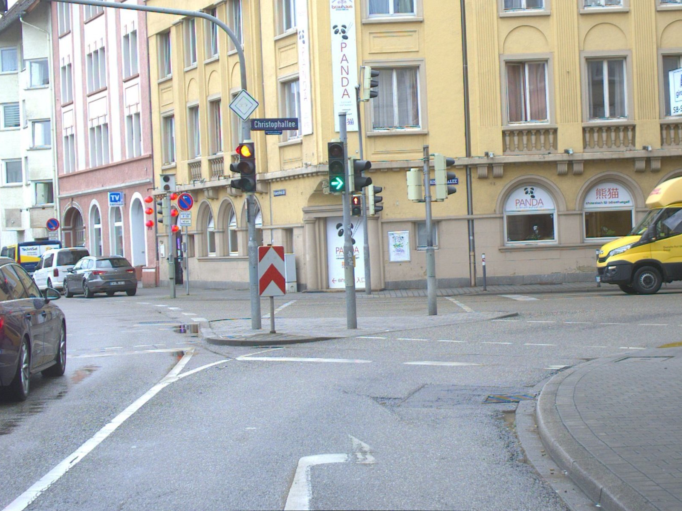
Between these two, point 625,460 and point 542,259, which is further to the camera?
point 542,259

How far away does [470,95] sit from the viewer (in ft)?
140

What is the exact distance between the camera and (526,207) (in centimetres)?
4321

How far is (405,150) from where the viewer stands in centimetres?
4284

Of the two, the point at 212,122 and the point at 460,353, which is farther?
the point at 212,122

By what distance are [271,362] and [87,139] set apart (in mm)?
53054

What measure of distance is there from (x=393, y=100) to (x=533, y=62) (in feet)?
14.0

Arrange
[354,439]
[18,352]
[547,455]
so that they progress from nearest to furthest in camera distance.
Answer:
[547,455] → [354,439] → [18,352]

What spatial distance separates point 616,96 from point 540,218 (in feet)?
16.1

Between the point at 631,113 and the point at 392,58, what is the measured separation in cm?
723

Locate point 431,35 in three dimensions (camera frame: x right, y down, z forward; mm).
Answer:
(2648, -6392, 42769)

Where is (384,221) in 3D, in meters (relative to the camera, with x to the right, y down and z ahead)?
(1.27, -1.00, 42.98)

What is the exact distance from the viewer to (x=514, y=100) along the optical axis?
42.5 metres

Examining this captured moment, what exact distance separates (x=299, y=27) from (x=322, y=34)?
103 inches

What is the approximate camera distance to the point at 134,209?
6205 cm

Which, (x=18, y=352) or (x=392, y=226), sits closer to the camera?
(x=18, y=352)

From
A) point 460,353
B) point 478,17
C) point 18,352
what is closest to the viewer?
point 18,352

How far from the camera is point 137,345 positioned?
21.8 meters

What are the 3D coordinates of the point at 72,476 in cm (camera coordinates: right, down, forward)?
(-173, 141, 940)

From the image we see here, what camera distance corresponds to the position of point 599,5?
42.6 m

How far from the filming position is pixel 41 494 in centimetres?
876

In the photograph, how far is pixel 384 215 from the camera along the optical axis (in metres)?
42.9

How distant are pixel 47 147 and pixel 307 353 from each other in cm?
5582
